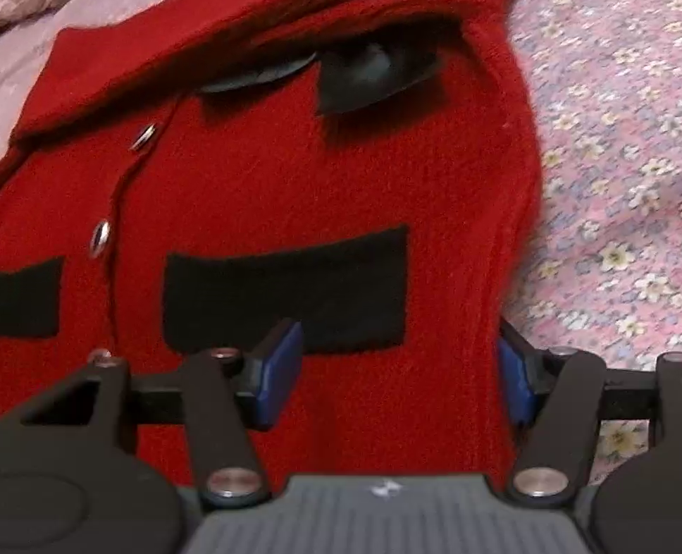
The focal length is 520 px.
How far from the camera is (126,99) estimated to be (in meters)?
0.322

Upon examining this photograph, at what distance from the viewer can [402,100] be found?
0.725ft

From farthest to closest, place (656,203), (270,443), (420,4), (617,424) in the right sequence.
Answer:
(420,4) > (270,443) > (656,203) > (617,424)

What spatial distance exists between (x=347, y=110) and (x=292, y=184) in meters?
0.042

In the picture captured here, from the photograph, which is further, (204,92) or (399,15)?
(204,92)

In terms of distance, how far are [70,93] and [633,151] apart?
0.373 metres

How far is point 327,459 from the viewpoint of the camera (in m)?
0.168

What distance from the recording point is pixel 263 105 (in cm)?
26.8

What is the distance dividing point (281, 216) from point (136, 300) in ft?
0.289

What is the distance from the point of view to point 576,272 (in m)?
0.164

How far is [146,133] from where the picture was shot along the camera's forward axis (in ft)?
0.950

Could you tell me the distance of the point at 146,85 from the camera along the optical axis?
1.015 ft

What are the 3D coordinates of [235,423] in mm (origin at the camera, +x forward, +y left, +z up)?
(75, 16, -22)

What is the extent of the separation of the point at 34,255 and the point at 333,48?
22.2 centimetres

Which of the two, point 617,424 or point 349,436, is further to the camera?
point 349,436

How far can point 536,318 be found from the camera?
15.9cm

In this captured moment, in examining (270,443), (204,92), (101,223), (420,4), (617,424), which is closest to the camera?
(617,424)

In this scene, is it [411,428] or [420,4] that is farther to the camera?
[420,4]

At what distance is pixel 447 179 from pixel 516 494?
0.150 metres

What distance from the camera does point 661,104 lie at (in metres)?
0.176

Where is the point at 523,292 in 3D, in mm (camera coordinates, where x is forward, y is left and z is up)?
(168, -60, -6)

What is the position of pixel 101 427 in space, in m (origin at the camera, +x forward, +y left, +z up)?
(0.073, 0.037, -0.024)

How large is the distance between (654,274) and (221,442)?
145 mm
